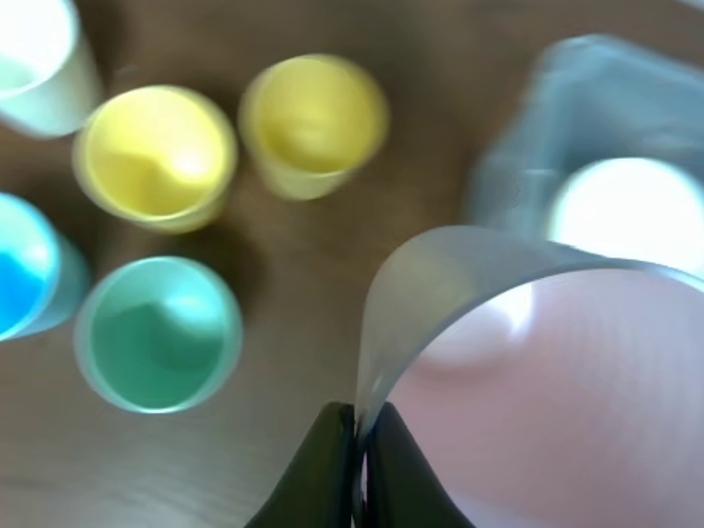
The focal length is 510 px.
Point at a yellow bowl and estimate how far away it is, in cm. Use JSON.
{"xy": [153, 157], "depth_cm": 33.5}
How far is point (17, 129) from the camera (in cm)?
34.4
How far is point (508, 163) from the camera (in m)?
0.406
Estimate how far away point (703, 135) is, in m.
0.322
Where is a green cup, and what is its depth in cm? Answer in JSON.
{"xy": [160, 317], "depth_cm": 33.4}
